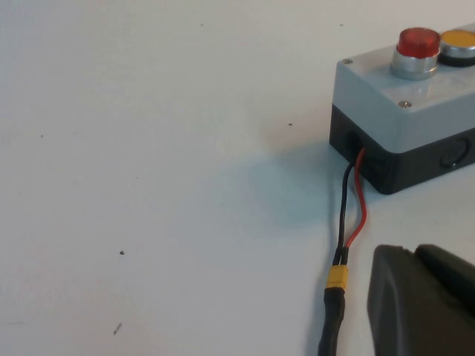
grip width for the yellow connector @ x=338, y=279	1.0 cm.
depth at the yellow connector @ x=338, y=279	24.3 cm.
